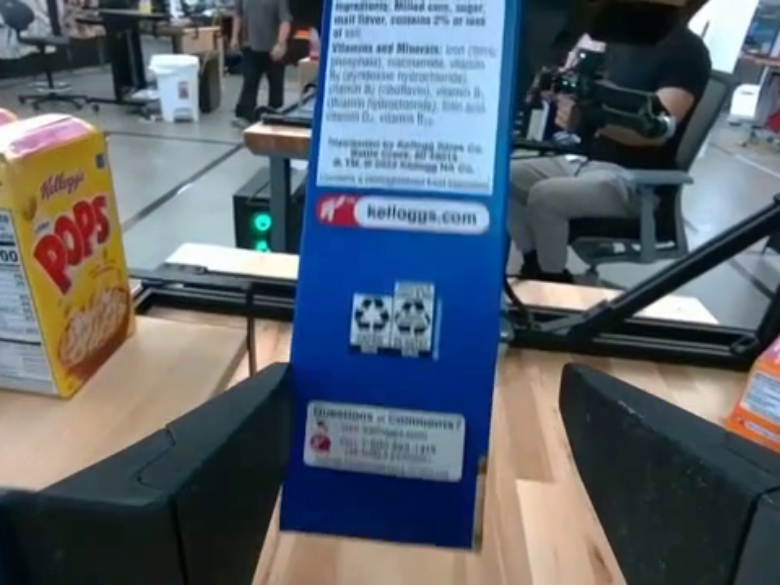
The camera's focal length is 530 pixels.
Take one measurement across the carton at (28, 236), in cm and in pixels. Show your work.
Physical size ≈ 12.9 cm
Edge pixels: (3, 126), (65, 395)
Size in the image = √((65 - 3)² + (395 - 126)²) = 276 px
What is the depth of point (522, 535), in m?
0.388
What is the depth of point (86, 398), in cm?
26.8
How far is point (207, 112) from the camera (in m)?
5.511
